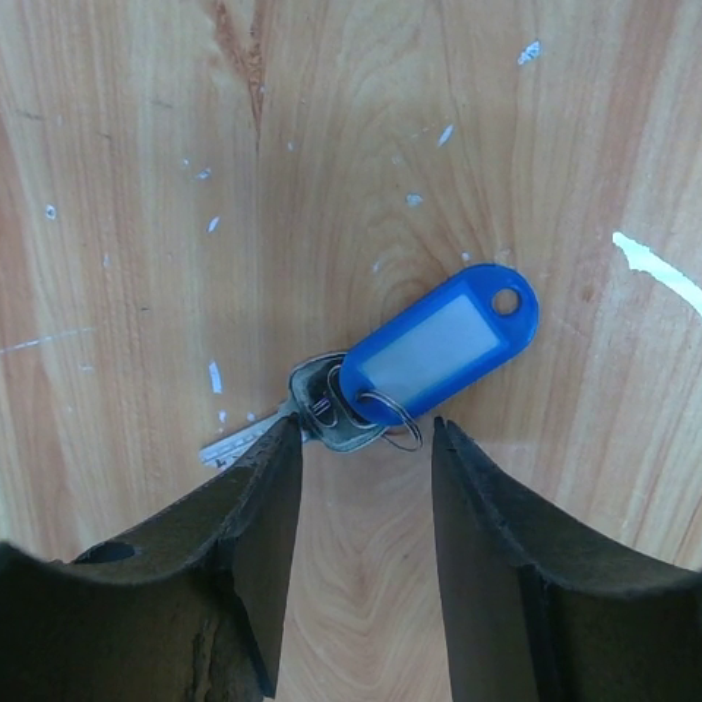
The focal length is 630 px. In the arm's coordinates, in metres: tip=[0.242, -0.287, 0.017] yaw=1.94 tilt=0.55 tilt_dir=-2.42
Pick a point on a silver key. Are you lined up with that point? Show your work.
Silver key: pixel (332, 424)
Spot straight below the gripper: (366, 431)
Error right in the image ≈ -0.008 m
Error up in the image ≈ 0.001 m
Image right, in the arm's axes = (cos(yaw), sin(yaw)) = (cos(1.94), sin(1.94)) = (-0.361, 0.933)
Image up, in the arm's axes = (-sin(yaw), cos(yaw)) = (-0.933, -0.361)
Move = error right × image right + error up × image up = -0.008 × (-0.361, 0.933) + 0.001 × (-0.933, -0.361) = (0.002, -0.008) m
New position = tip + move = (0.242, -0.287) + (0.002, -0.008) = (0.244, -0.295) m
Length of the move = √(0.002² + (-0.008)²) = 0.008 m
Lined up (within 0.02 m)? 0.008 < 0.02, so yes
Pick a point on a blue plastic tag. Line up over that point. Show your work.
Blue plastic tag: pixel (449, 340)
Spot straight below the gripper: (366, 431)
Error right in the image ≈ 0.018 m
Error up in the image ≈ 0.025 m
Image right, in the arm's axes = (cos(yaw), sin(yaw)) = (cos(1.94), sin(1.94)) = (-0.361, 0.933)
Image up, in the arm's axes = (-sin(yaw), cos(yaw)) = (-0.933, -0.361)
Move = error right × image right + error up × image up = 0.018 × (-0.361, 0.933) + 0.025 × (-0.933, -0.361) = (-0.030, 0.008) m
New position = tip + move = (0.242, -0.287) + (-0.030, 0.008) = (0.212, -0.279) m
Length of the move = √((-0.030)² + 0.008²) = 0.031 m
Already lined up (within 0.02 m)? 0.031 ≥ 0.02, so no
